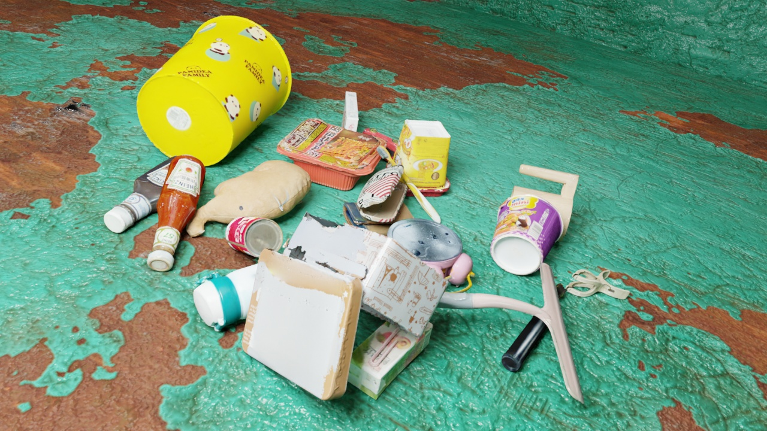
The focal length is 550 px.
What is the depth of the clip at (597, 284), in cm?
88.3
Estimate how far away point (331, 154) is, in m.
1.027
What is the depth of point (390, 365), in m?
0.661
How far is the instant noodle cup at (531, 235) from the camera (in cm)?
90.2
